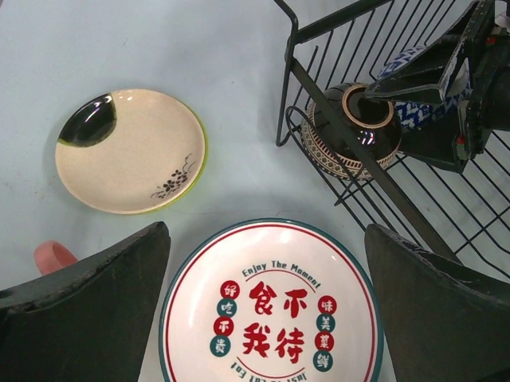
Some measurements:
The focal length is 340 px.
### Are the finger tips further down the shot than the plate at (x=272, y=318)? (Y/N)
N

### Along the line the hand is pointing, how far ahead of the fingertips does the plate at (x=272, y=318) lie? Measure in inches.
Around 1.2 inches

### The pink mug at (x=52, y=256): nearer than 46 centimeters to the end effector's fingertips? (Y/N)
Y

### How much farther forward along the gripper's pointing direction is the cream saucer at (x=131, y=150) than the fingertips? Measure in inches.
Around 7.7 inches

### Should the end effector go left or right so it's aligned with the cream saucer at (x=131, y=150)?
Left

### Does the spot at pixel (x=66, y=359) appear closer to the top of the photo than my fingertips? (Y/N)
N

